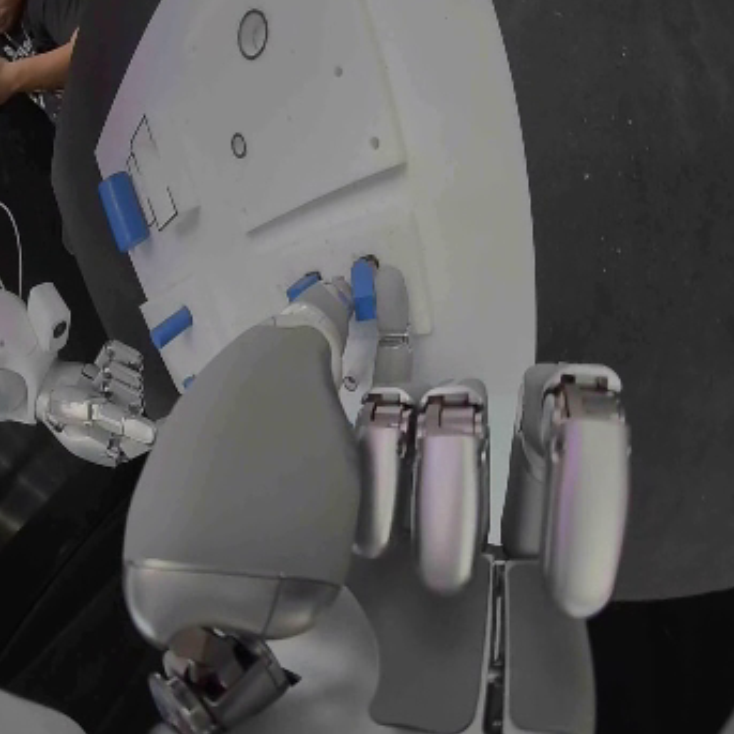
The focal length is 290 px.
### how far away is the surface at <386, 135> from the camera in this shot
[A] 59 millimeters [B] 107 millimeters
[B]

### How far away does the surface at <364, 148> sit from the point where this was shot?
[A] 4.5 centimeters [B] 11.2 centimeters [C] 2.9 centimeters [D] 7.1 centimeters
[B]

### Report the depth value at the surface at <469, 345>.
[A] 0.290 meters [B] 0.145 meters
[B]

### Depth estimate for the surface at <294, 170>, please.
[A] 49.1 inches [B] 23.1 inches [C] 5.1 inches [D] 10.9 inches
[C]

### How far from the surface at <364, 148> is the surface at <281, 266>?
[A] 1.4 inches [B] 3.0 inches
[B]

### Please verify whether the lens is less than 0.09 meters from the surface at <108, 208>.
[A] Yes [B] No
[B]

